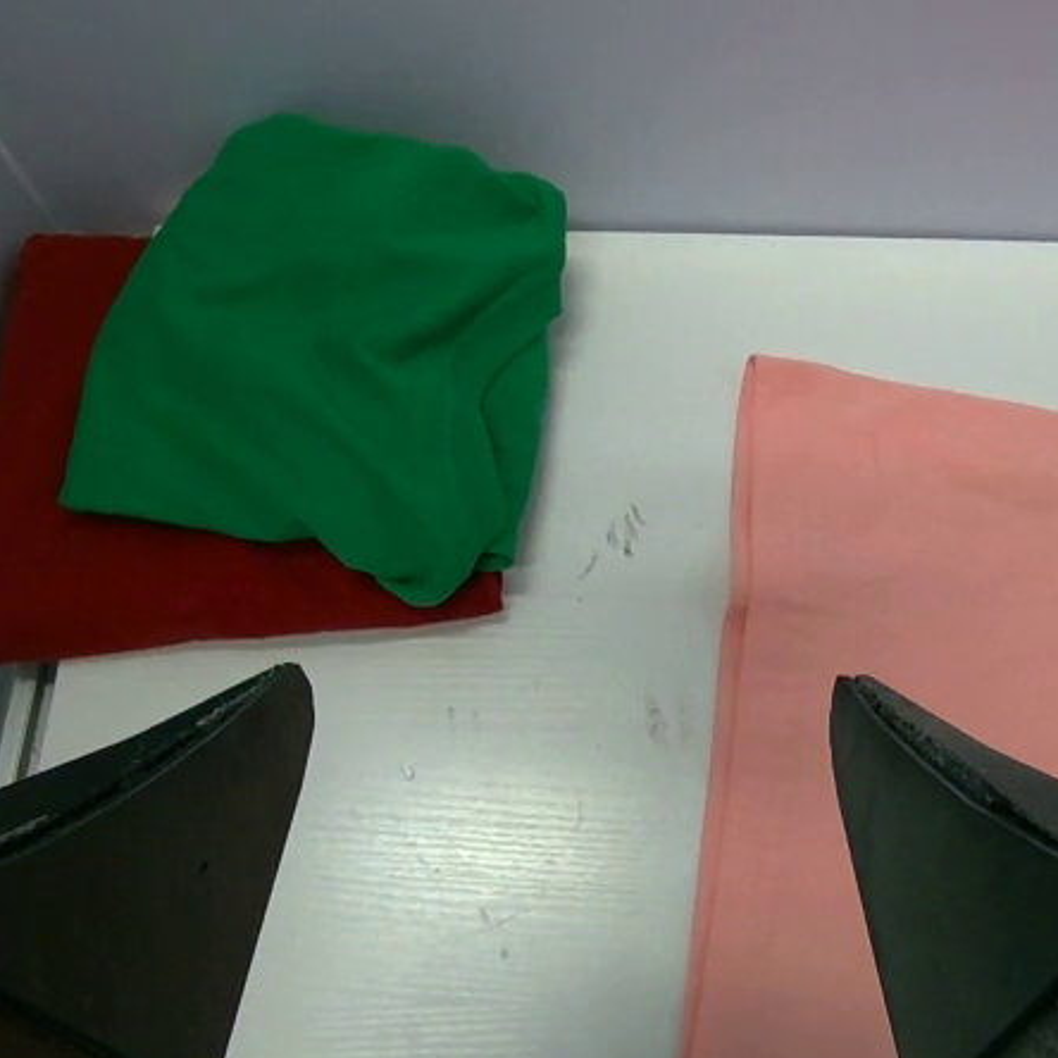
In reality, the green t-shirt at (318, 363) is 0.189 metres wide.
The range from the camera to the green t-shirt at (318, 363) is 0.377 metres.
